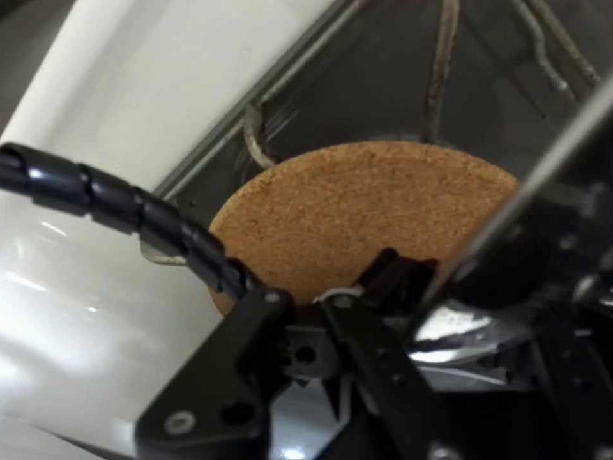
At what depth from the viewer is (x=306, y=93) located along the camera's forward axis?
218 mm

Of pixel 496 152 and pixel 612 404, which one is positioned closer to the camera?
pixel 612 404

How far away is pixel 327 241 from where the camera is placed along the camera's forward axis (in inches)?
8.72

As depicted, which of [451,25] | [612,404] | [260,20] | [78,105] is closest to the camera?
[612,404]

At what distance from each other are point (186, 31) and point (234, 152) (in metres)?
0.064

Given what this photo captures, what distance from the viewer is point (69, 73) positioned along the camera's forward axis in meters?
0.203

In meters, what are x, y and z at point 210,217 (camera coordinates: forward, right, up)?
(0.276, -0.056, 0.007)

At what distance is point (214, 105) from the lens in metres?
0.220

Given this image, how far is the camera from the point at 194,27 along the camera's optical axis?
190mm

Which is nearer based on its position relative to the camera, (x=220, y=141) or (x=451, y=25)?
(x=451, y=25)

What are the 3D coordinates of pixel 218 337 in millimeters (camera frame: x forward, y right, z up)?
(111, -21, -25)

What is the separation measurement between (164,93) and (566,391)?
19.3cm

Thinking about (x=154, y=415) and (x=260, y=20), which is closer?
(x=154, y=415)

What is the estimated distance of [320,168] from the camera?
0.190 metres

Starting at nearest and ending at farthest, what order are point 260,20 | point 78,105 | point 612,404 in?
point 612,404
point 260,20
point 78,105

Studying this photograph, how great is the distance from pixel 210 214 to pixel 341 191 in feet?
0.338

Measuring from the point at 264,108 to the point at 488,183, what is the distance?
10.7 centimetres

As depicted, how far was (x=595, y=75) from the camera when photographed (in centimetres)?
19.7

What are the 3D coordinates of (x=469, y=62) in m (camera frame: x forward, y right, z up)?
(0.208, 0.074, 0.075)

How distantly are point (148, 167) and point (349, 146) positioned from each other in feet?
0.388

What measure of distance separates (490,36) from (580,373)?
0.158 metres

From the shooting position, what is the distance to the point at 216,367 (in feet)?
0.330

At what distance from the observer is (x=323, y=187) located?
19.7 cm
